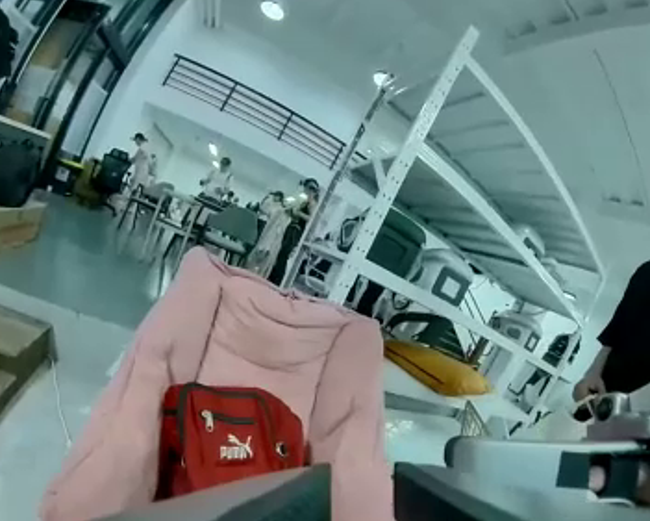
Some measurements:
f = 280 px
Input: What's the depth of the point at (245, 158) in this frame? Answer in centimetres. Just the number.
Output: 560.0
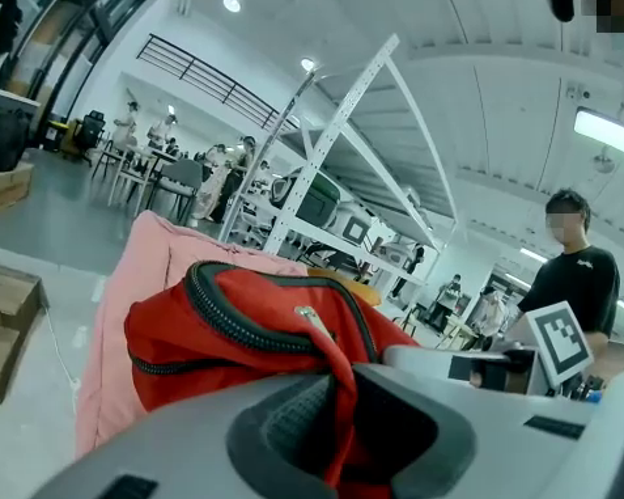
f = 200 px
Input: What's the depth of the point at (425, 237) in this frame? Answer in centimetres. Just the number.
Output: 156.4
